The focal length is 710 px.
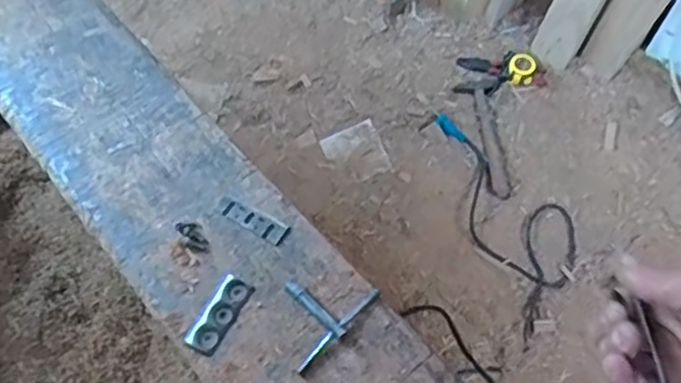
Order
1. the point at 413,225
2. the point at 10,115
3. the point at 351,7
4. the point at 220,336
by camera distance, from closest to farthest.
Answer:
the point at 220,336
the point at 10,115
the point at 413,225
the point at 351,7

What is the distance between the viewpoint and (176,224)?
0.73 meters

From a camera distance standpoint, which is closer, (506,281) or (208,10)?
(506,281)

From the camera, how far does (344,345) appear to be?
654 mm

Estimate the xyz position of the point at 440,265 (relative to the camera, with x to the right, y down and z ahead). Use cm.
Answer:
(19.1, 14.1, 135.1)

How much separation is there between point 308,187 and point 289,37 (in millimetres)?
381

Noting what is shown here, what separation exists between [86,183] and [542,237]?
0.87m

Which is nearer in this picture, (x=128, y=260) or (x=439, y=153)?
(x=128, y=260)

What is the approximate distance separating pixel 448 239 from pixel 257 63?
1.964ft

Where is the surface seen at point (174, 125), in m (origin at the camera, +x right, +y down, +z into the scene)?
(-0.188, -0.075, 0.805)

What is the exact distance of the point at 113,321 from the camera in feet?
3.87

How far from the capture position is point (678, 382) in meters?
0.40

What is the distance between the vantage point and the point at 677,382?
15.64 inches

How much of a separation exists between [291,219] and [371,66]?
0.90 meters

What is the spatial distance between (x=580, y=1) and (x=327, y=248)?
39.21 inches

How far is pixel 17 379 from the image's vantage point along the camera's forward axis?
1.14m

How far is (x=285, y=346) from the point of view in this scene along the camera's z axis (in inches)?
25.94

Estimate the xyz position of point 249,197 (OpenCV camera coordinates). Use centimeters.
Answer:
(-9.5, 0.6, 74.3)

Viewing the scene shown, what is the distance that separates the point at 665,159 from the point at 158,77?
3.402 feet

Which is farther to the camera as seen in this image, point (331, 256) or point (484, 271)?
point (484, 271)

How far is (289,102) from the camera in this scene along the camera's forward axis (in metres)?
1.55

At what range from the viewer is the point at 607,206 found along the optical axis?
134.6cm

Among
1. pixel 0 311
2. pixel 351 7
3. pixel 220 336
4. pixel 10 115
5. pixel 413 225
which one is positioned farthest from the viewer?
pixel 351 7
